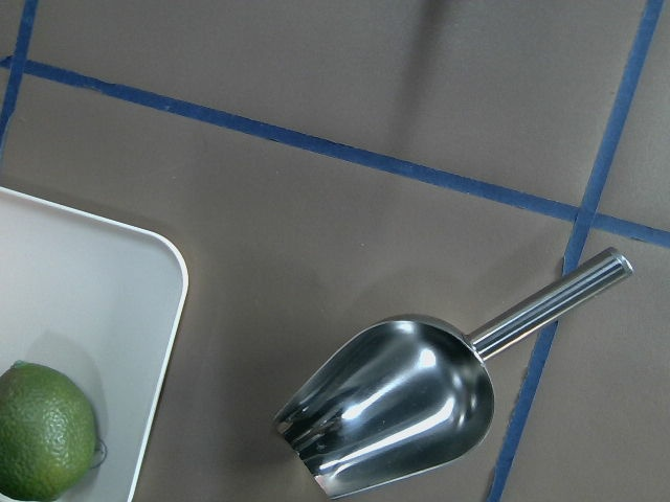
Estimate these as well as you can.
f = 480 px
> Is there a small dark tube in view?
No
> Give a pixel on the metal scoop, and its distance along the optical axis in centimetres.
column 397, row 409, 30.3 centimeters
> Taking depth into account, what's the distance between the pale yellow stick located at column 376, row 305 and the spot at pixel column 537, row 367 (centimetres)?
Not in the image
